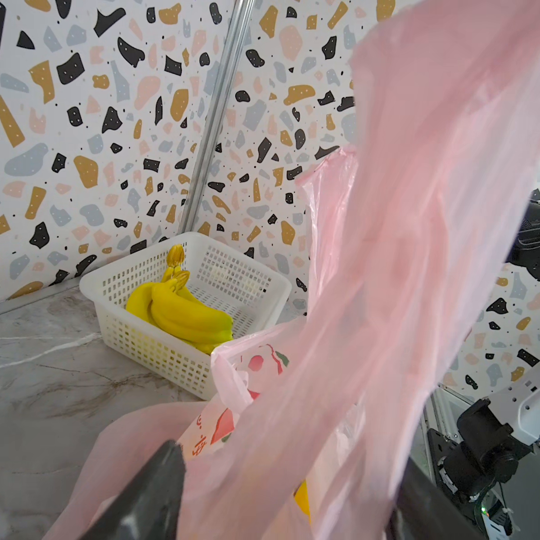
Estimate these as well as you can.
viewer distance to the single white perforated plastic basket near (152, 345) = 0.421 m
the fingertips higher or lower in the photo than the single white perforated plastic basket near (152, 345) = lower
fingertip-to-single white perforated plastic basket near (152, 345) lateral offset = 0.176 m left
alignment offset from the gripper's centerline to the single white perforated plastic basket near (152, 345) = 0.176 m left; 0.178 m down
